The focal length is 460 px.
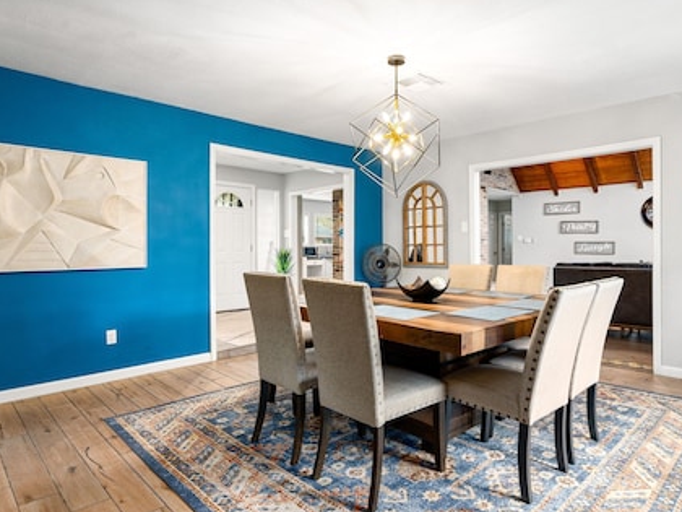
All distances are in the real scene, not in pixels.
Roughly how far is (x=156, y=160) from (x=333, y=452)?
2.86 meters

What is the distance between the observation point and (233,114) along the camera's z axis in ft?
14.1

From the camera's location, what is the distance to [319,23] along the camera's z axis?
7.99 ft

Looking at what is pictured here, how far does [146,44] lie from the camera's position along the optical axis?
2.83m

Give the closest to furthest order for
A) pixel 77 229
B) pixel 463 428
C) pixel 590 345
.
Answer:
pixel 590 345
pixel 463 428
pixel 77 229

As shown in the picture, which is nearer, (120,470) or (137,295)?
(120,470)

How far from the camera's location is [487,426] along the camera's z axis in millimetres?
2419

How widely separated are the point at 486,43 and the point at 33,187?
3.18 metres

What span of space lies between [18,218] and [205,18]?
6.50ft

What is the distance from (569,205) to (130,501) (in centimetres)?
745

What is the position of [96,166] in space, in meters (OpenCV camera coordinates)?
(-1.82, -0.68, 3.66)

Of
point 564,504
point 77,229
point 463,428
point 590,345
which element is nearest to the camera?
point 564,504

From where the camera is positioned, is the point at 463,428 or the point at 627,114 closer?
the point at 463,428

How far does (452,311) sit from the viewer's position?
2384 mm

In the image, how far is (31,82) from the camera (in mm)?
3414

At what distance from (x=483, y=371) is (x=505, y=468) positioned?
47 centimetres

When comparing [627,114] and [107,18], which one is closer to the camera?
[107,18]

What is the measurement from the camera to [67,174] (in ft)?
11.6

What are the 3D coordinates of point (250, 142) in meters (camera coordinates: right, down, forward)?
(-0.86, -1.13, 4.60)

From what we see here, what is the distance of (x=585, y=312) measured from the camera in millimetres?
1946

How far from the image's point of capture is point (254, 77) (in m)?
3.29

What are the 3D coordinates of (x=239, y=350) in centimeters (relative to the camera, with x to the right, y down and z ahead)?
(-98, 94, 469)

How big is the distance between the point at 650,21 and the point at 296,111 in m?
2.76
